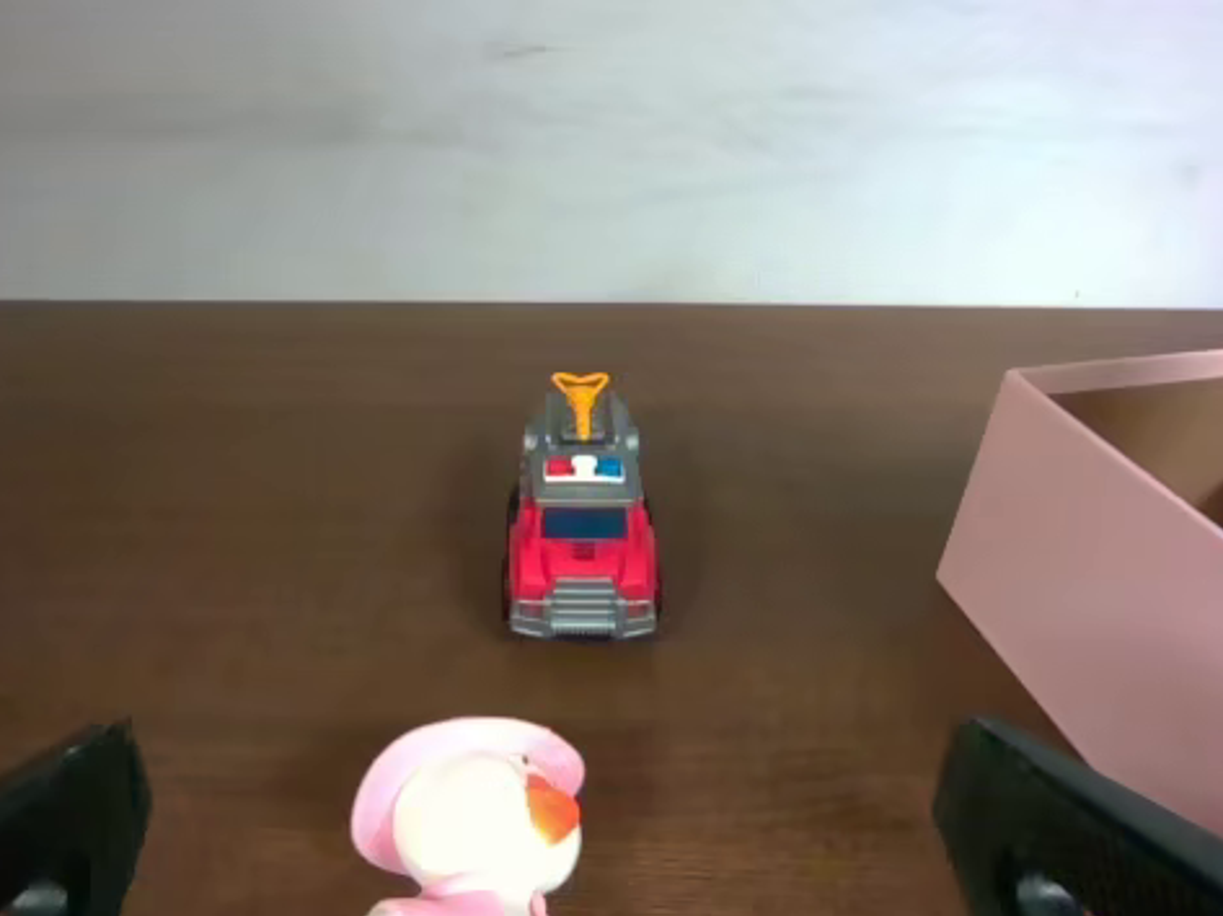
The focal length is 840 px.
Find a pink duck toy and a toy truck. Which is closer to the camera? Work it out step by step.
Pink duck toy: at (469, 811), depth ~ 22.9 cm
Toy truck: at (583, 567), depth ~ 32.5 cm
Depths: 22.9 < 32.5
Answer: pink duck toy
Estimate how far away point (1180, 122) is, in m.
0.55
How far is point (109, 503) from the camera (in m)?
0.42
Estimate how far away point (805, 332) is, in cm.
58.5
